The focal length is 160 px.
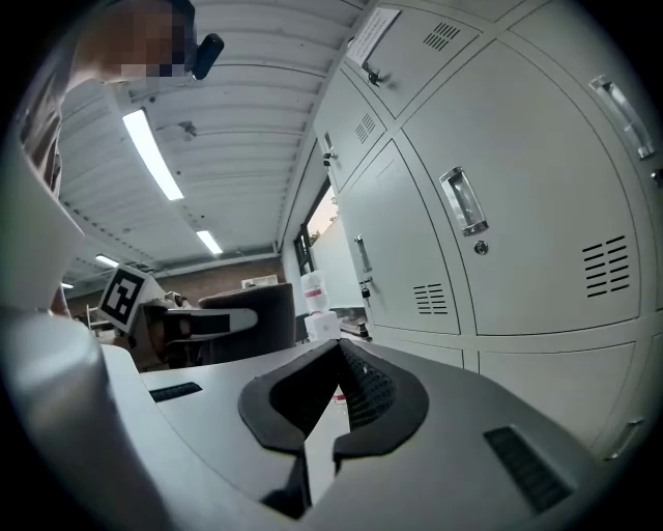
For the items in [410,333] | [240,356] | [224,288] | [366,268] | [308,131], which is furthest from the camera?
[224,288]

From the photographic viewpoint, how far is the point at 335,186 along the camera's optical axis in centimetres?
52.9

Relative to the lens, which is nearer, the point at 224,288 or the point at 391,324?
the point at 391,324

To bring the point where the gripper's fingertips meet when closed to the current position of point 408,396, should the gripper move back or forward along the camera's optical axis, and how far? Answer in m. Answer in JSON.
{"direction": "back", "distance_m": 0.058}

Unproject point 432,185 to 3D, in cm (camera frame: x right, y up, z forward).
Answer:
(16.8, 13.9, 23.4)

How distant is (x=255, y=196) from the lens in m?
2.387

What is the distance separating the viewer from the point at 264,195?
2453mm

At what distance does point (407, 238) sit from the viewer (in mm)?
305

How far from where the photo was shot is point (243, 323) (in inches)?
6.02

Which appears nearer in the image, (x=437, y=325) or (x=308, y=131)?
(x=437, y=325)

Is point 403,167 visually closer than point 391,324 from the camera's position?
Yes

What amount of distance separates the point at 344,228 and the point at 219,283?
4714 mm

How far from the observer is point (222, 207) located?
2.330 meters

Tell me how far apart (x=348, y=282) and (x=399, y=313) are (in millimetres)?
1767

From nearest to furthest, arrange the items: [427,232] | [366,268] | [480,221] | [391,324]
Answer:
[480,221]
[427,232]
[391,324]
[366,268]

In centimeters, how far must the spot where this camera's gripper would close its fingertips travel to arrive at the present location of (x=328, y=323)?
161.6

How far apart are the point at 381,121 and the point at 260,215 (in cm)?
323.6

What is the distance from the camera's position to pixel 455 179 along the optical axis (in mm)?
196

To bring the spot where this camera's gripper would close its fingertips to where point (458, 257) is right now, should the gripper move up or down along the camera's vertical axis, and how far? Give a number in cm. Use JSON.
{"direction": "up", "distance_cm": 6.3}

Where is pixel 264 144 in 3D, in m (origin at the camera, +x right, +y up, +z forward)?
(-0.879, 1.449, 1.527)

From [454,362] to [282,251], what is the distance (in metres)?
4.403

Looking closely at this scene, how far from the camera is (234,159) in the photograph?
1.550 metres

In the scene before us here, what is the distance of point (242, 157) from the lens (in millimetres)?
1578

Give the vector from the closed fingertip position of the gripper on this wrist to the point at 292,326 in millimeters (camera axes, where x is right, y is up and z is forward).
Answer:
(-58, -37, 107)

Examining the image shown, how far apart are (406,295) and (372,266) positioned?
0.417 feet

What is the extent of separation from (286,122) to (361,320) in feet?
8.513

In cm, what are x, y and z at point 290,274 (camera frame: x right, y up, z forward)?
(-122.9, -27.2, 402.5)
